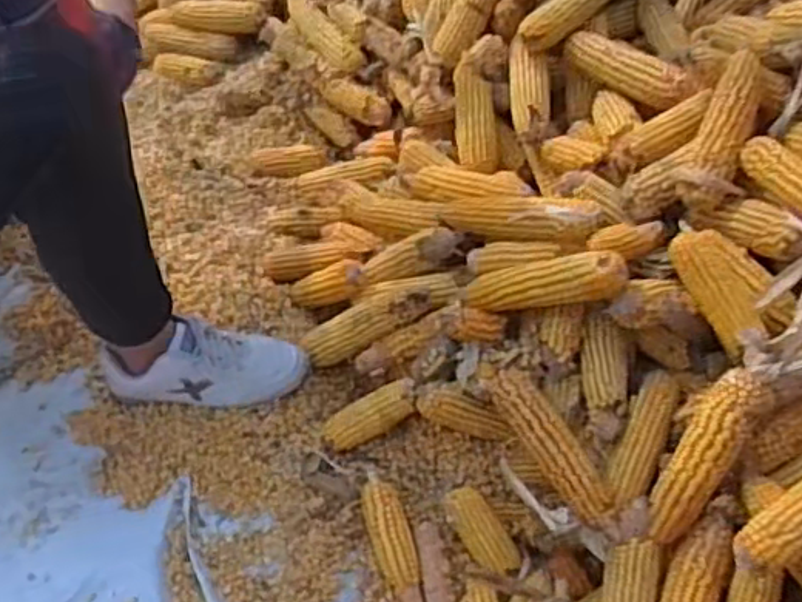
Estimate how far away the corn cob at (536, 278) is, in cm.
99.0
